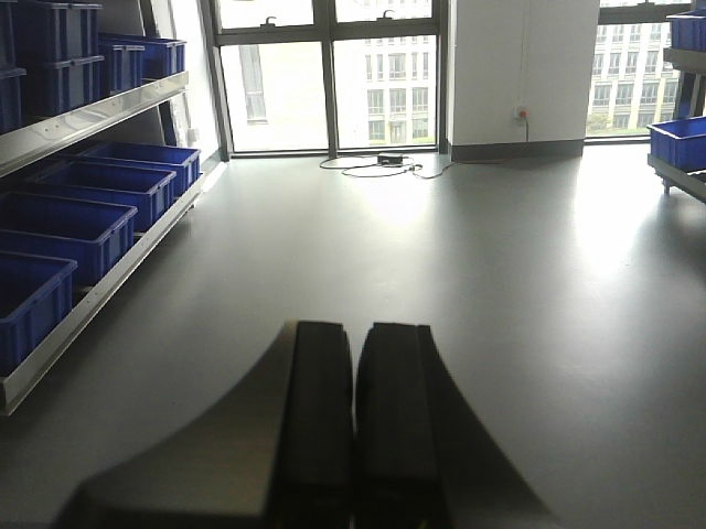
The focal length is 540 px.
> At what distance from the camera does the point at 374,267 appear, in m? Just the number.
2.292
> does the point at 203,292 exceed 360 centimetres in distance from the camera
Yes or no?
No.
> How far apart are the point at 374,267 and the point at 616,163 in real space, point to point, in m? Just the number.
1.936
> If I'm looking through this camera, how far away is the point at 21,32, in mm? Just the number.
1636
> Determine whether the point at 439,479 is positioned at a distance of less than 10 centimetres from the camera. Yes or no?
Yes.
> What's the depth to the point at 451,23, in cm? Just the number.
363.2
